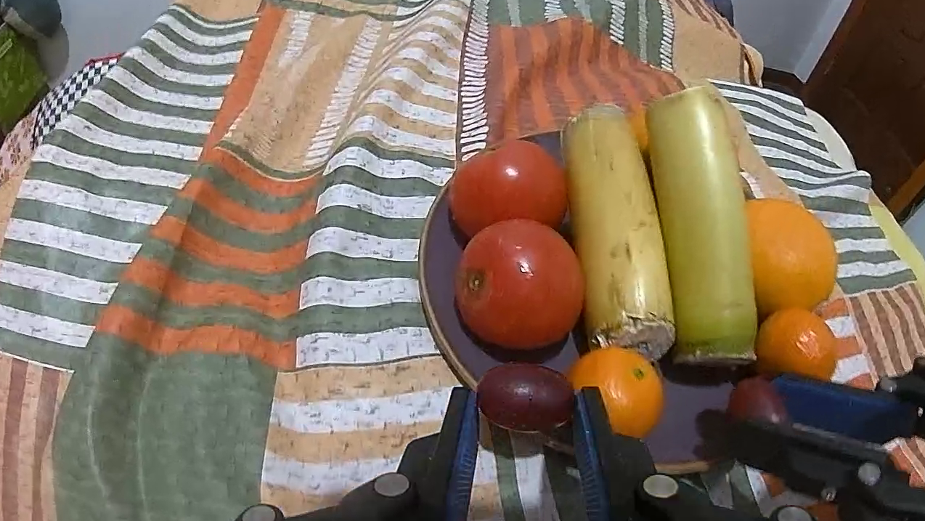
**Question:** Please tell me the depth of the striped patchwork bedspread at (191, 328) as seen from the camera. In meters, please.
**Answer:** Roughly 0.147 m.

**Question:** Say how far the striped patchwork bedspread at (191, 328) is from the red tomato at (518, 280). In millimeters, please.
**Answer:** Roughly 139 mm.

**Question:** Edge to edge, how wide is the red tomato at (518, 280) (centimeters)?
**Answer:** Roughly 4.6 cm.

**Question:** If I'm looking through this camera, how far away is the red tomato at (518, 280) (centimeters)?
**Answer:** Roughly 14.9 cm.

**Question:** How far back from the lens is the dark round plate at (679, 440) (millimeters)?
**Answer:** Roughly 152 mm.

